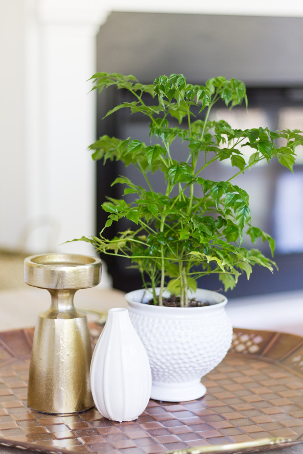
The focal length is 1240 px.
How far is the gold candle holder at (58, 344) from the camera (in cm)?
156.2
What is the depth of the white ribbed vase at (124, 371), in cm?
152.5
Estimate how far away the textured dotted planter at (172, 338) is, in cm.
159.1
